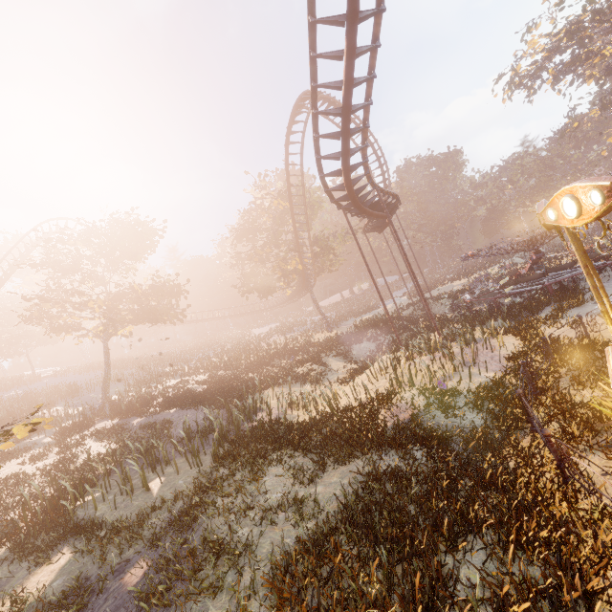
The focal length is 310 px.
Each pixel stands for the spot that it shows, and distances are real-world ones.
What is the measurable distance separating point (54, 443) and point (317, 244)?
27026 mm

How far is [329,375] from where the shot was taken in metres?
21.4

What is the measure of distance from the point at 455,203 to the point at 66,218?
241ft

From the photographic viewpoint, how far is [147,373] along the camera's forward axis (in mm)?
34219

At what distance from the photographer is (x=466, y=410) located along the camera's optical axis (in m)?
9.93

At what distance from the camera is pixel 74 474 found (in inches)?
496

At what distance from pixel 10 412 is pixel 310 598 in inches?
1327

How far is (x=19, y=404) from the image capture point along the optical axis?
29797mm

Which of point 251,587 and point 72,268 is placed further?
point 72,268

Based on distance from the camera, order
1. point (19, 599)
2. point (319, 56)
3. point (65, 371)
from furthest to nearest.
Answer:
point (65, 371) > point (319, 56) > point (19, 599)

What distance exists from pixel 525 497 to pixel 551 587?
2.14m

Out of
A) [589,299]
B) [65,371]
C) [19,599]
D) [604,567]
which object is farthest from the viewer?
[65,371]

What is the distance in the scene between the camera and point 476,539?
4.98m

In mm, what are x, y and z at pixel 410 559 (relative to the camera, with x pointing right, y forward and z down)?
(1580, 4617, 3831)

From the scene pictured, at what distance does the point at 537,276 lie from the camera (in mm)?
21031

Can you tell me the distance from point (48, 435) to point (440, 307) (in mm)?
32343

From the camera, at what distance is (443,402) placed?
9.98 metres

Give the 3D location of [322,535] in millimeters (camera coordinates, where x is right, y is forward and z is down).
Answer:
(306, 5594, 4187)

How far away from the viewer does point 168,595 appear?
5.43m

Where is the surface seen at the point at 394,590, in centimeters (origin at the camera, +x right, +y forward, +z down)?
(119, 413, 384)

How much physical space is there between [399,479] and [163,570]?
512cm

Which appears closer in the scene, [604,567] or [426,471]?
[604,567]

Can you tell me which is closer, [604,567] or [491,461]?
[604,567]
